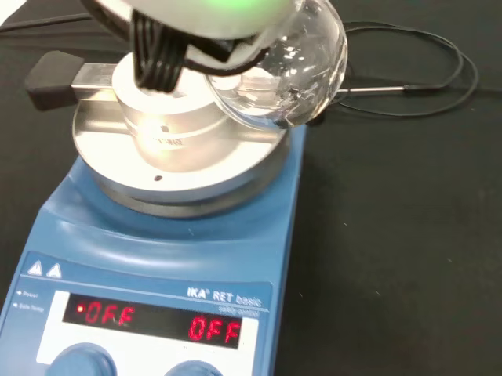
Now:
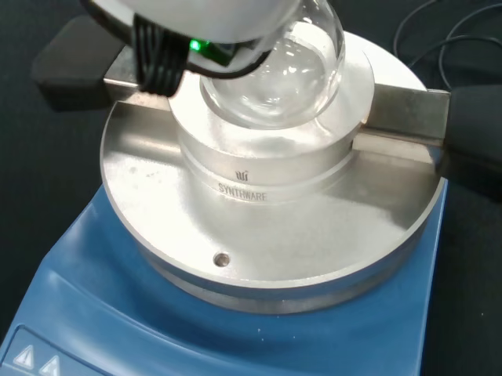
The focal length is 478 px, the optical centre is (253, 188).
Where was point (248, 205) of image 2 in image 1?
[172, 149]
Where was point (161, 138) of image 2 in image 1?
[112, 119]
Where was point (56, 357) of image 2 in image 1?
[57, 264]
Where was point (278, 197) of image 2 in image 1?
[190, 141]
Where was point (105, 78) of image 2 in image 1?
[72, 84]
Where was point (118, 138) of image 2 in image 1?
[84, 123]
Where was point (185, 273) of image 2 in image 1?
[137, 190]
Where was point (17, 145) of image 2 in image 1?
[0, 160]
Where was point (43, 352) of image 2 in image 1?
[48, 263]
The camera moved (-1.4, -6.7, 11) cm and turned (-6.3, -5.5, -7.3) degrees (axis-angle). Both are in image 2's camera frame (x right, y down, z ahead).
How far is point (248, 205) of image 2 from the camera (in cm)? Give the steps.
In image 1: (172, 149)
Lens distortion: small
Corrected for the turn = (172, 149) rotated by (6.3, 5.5, 7.3) degrees = (227, 89)
Disparity in y = 89 − 205 = -116 px
Pixels from centre = 89 − 188 = -99 px
Depth = (focal length × move down − pixels from centre × move ahead) ÷ disparity = (478 × (-6.7) − (-99) × 11) ÷ (-116) = (-3202.6 − (-1089)) ÷ (-116) = -2113.6 ÷ (-116) = 18.2 cm
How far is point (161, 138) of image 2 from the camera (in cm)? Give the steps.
In image 1: (112, 119)
Lens distortion: small
Corrected for the turn = (112, 119) rotated by (6.3, 5.5, 7.3) degrees = (171, 52)
Disparity in y = 52 − 138 = -86 px
Pixels from centre = 52 − 188 = -136 px
Depth = (focal length × move down − pixels from centre × move ahead) ÷ disparity = (478 × (-6.7) − (-136) × 11) ÷ (-86) = (-3202.6 − (-1496)) ÷ (-86) = -1706.6 ÷ (-86) = 19.8 cm
